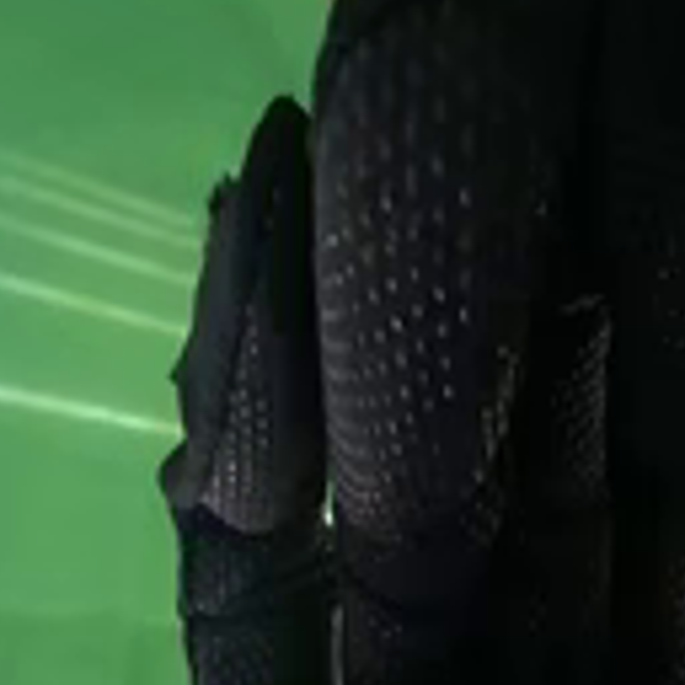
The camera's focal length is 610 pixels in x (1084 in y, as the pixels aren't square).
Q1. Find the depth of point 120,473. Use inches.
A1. 48.3 in

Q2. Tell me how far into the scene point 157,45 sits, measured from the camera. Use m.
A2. 1.143 m

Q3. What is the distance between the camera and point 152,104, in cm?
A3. 115.2 cm

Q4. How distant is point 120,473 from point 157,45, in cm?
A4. 45.2 cm

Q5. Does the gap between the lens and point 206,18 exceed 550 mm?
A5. Yes

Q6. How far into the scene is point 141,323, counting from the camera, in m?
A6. 1.198 m

